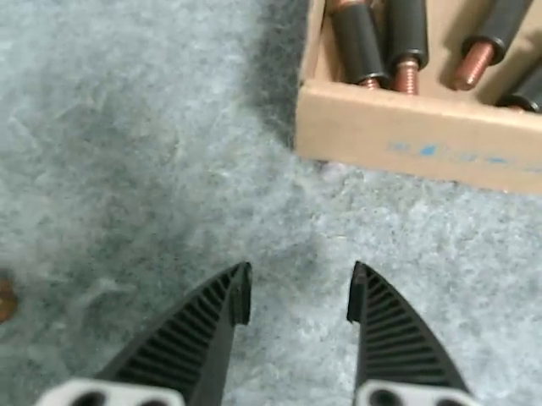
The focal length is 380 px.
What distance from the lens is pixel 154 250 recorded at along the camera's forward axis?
0.149 m

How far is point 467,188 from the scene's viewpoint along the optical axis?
152 mm

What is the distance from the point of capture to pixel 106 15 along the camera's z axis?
0.179 m

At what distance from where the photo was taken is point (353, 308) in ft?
0.372

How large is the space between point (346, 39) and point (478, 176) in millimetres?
75

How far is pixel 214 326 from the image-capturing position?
9.8cm

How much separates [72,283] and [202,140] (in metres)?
0.075

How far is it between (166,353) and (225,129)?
0.099 metres

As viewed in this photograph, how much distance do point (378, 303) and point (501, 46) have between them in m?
0.119

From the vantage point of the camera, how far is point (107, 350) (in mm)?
140

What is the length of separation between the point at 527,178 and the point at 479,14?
8.2 centimetres

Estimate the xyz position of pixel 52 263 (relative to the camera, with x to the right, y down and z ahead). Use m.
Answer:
(-0.089, 0.023, 0.149)

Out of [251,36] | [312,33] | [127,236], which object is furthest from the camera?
[251,36]

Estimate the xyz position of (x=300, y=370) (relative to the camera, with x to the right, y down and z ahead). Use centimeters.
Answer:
(0.7, 5.9, 13.6)

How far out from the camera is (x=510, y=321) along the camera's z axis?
0.451ft

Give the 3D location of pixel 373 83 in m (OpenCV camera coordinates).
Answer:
(0.036, -0.047, 0.150)

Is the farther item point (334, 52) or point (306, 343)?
point (334, 52)

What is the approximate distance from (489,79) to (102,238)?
0.567ft

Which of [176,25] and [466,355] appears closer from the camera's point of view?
[466,355]

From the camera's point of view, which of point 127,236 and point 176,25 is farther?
point 176,25

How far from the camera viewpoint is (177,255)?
148mm

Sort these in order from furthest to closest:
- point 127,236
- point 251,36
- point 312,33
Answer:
point 251,36
point 127,236
point 312,33

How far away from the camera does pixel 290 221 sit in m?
0.149
